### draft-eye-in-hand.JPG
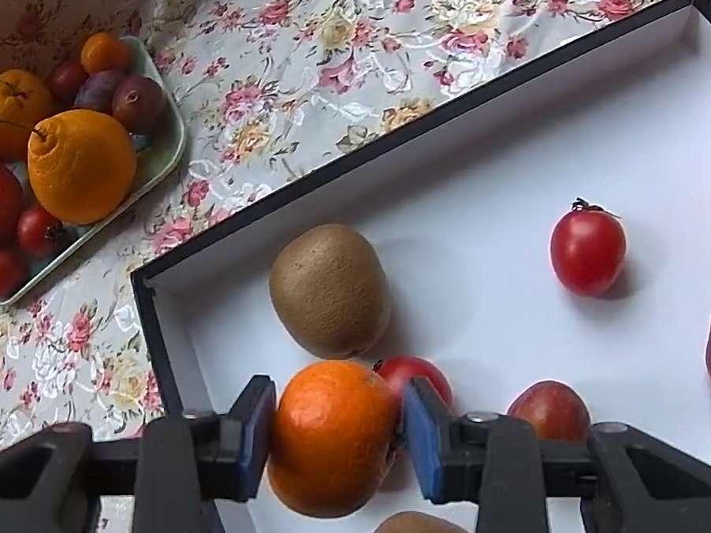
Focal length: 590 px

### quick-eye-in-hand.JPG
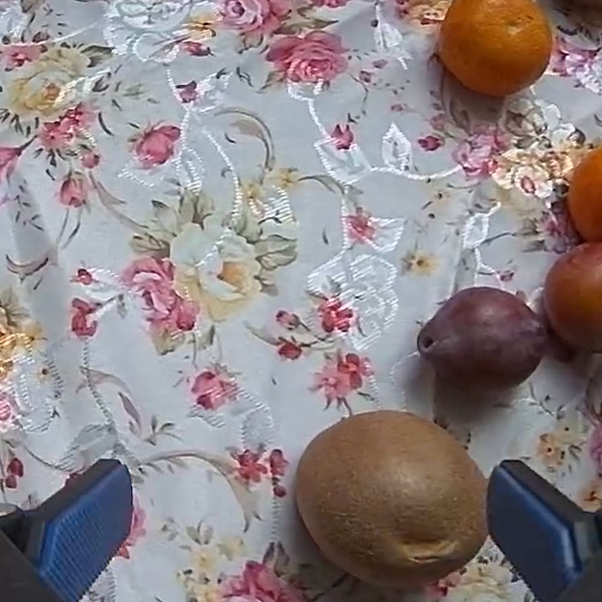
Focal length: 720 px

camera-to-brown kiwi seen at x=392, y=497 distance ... 184 millimeters
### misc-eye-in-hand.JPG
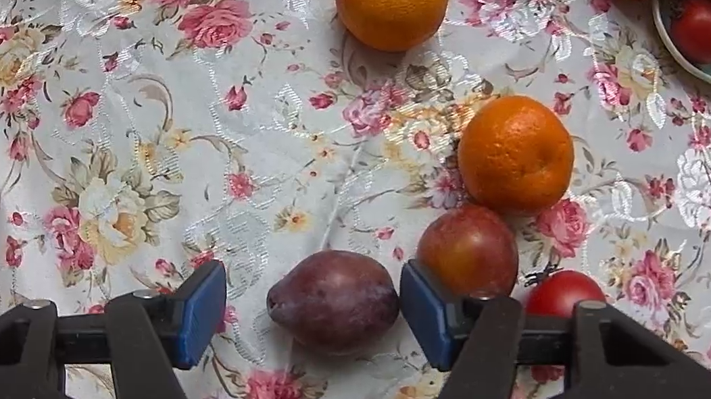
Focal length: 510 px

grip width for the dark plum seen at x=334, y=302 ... 37 millimeters
